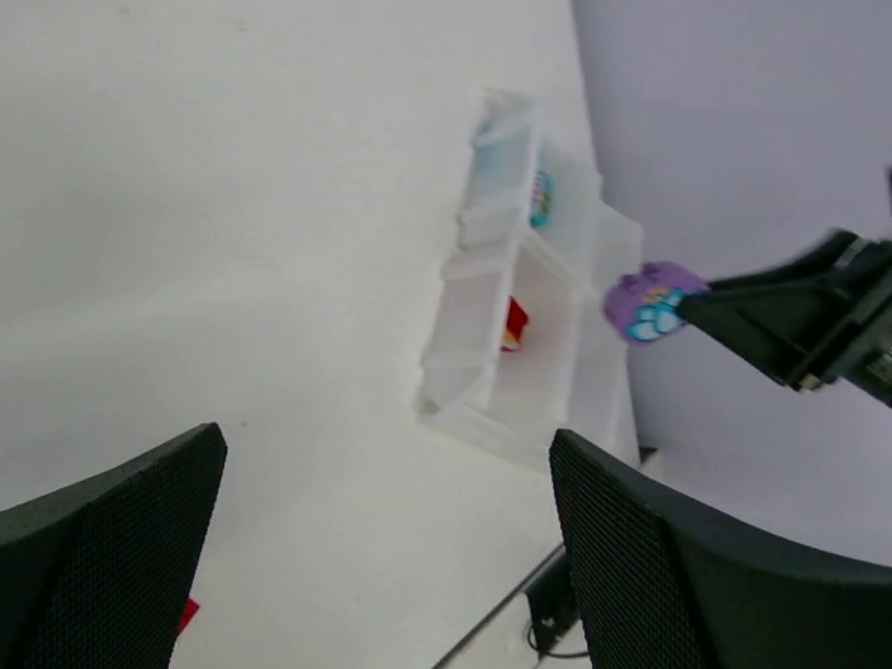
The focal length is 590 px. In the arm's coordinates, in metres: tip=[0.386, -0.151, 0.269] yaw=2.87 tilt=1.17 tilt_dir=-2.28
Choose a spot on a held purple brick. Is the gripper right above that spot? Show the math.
Held purple brick: pixel (653, 300)
Going straight down, the gripper lands at: (75, 425)
Gap right in the image ≈ 0.280 m
Gap up in the image ≈ 0.086 m
Image right, in the arm's axes = (cos(yaw), sin(yaw)) = (cos(2.87), sin(2.87)) = (-0.963, 0.268)
Image up, in the arm's axes = (-sin(yaw), cos(yaw)) = (-0.268, -0.963)
Move = gap right × image right + gap up × image up = 0.280 × (-0.963, 0.268) + 0.086 × (-0.268, -0.963) = (-0.293, -0.008) m
Goal = tip + move = (0.386, -0.151) + (-0.293, -0.008) = (0.093, -0.159) m
Length of the move = √((-0.293)² + (-0.008)²) = 0.293 m
Lined up (within 0.02 m)? 0.293 ≥ 0.02, so no
